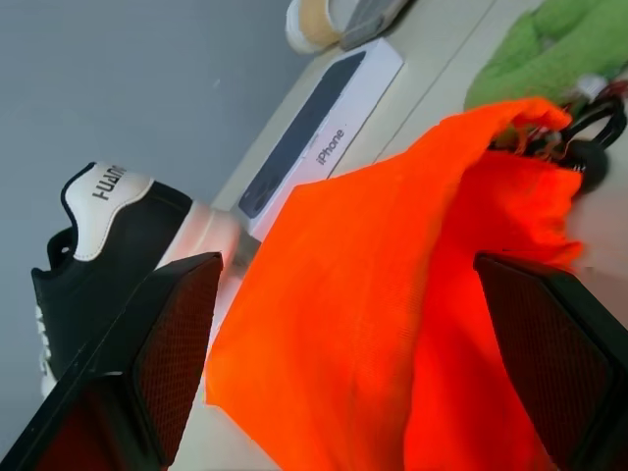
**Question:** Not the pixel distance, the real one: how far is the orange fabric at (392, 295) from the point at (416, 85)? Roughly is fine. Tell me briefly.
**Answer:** Approximately 21 cm.

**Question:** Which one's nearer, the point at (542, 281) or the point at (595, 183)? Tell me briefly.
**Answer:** It's the point at (542, 281).

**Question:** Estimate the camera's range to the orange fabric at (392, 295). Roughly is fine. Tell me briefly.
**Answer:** The depth is 9 cm.

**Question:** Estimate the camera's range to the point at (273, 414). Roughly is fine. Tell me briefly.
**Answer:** Its depth is about 15 cm.

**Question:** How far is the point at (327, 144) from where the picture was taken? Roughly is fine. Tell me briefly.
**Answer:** Estimated at 29 cm.

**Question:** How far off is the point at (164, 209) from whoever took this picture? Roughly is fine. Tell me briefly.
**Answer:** I'd estimate 26 cm.

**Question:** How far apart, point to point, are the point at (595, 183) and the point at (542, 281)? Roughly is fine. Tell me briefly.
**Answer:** Somewhere around 6 cm.

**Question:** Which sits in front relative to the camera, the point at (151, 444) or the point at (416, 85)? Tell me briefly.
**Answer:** The point at (151, 444).

